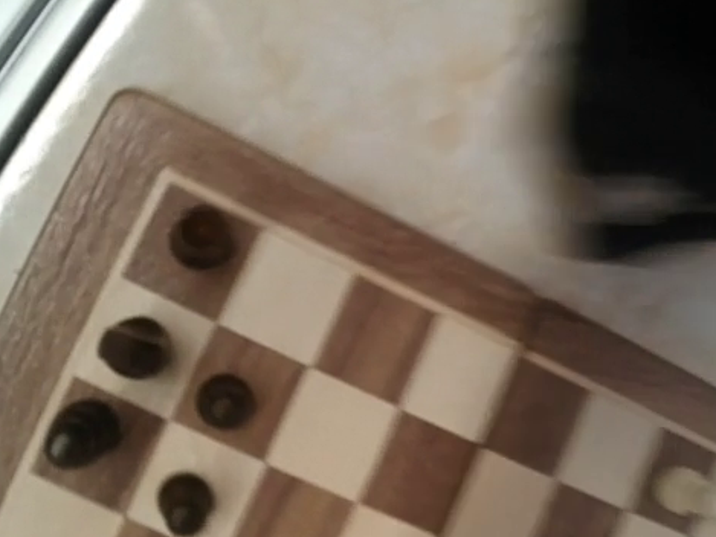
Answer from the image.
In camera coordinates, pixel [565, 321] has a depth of 244 mm.
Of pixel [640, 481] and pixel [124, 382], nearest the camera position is pixel [124, 382].
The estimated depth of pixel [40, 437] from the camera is 206 mm.
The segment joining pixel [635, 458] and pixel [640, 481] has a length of 8 mm.
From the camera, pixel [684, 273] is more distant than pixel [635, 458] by 39 mm.
